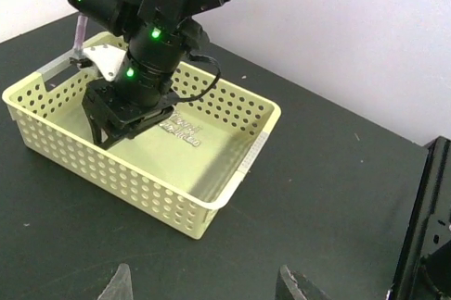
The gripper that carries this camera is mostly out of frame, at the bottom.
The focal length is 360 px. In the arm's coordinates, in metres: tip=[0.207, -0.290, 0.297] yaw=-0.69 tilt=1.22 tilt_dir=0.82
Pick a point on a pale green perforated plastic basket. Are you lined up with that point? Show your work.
Pale green perforated plastic basket: pixel (211, 207)
Going straight down, the gripper lands: below the image
Gap right in the image ≈ 0.036 m
Gap up in the image ≈ 0.178 m
Image right, in the arm's axes = (cos(yaw), sin(yaw)) = (cos(-0.69), sin(-0.69)) = (0.771, -0.637)
Image up, in the arm's axes = (-sin(yaw), cos(yaw)) = (0.637, 0.771)
Move = gap right × image right + gap up × image up = 0.036 × (0.771, -0.637) + 0.178 × (0.637, 0.771) = (0.141, 0.114) m
Target = tip + move = (0.207, -0.290) + (0.141, 0.114) = (0.348, -0.176) m
Distance to move = √(0.141² + 0.114²) = 0.181 m
Lined up (within 0.02 m)? 0.181 ≥ 0.02, so no
